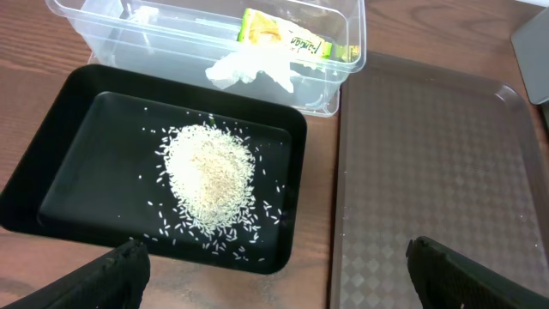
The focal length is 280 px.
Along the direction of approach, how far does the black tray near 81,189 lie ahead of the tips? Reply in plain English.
Around 179 mm to go.
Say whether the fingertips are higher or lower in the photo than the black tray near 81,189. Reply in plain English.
The fingertips are lower in the photo.
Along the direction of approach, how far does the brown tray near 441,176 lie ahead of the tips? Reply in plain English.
Around 253 mm to go.
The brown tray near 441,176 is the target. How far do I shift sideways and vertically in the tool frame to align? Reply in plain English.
The in-plane displacement from the gripper axis to the brown tray near 441,176 amounts to 222 mm to the right and 118 mm down.
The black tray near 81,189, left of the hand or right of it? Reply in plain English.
That's left.
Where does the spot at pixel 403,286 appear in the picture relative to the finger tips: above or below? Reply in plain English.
In the picture, the spot at pixel 403,286 is below the finger tips.
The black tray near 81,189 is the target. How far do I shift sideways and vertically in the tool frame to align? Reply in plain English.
Shift 210 mm to the left and 92 mm down.
